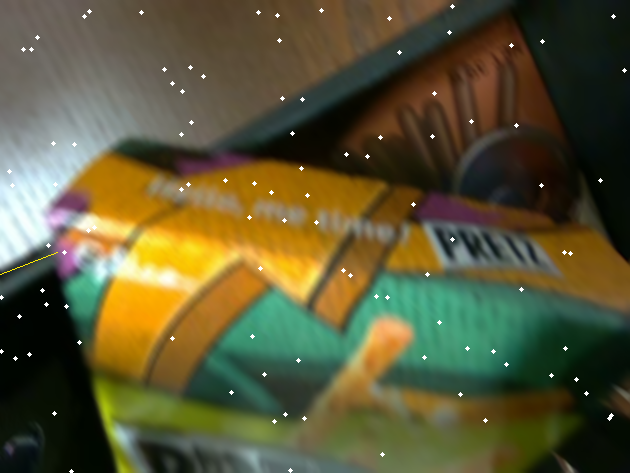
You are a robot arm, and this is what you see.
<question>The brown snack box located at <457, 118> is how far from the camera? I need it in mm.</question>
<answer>Maybe 106 millimetres.</answer>
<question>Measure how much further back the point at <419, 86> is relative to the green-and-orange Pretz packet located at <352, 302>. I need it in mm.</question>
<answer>The point at <419, 86> sits 48 millimetres further back.</answer>
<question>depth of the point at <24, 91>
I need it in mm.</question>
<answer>Approximately 147 millimetres.</answer>
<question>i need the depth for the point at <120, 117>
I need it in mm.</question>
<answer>The depth is 151 millimetres.</answer>
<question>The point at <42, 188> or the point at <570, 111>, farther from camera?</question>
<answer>Looks like the point at <42, 188>.</answer>
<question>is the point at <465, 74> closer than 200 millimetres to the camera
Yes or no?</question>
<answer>Yes</answer>
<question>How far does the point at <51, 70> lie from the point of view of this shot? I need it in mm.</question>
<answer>Approximately 145 millimetres.</answer>
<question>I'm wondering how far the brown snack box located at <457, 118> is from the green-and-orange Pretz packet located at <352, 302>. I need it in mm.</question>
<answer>Roughly 69 millimetres.</answer>
